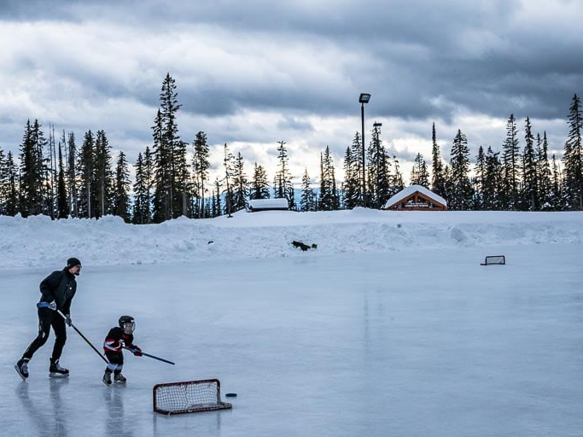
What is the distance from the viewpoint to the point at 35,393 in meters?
7.66

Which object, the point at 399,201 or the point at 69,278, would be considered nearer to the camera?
the point at 69,278

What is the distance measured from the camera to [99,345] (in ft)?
35.0

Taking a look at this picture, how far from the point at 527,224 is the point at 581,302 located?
86.8ft

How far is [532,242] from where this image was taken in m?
37.3

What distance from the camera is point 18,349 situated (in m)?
10.5

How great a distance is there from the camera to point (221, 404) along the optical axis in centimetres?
692

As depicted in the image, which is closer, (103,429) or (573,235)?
(103,429)

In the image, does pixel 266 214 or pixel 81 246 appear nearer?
pixel 81 246

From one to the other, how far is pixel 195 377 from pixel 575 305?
28.6 feet

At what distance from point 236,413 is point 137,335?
5102 mm

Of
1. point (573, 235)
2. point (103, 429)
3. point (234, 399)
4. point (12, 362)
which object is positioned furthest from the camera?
point (573, 235)

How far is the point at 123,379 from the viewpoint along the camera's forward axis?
8012 mm

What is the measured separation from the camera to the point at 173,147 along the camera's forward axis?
7449cm

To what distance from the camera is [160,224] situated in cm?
3415

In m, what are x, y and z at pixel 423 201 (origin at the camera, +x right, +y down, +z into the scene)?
(14.10, -1.77, 76.30)

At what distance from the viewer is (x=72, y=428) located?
619cm

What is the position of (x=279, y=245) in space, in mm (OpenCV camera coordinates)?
(-564, 1265, 33466)

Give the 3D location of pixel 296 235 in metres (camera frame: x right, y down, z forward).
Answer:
(0.25, 0.82, 35.18)

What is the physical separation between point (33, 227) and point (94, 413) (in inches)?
997

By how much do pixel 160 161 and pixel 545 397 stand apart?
72.0 m

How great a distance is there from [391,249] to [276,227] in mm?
6039

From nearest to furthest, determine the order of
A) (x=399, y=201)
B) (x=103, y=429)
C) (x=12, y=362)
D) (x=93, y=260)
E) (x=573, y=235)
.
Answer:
1. (x=103, y=429)
2. (x=12, y=362)
3. (x=93, y=260)
4. (x=573, y=235)
5. (x=399, y=201)
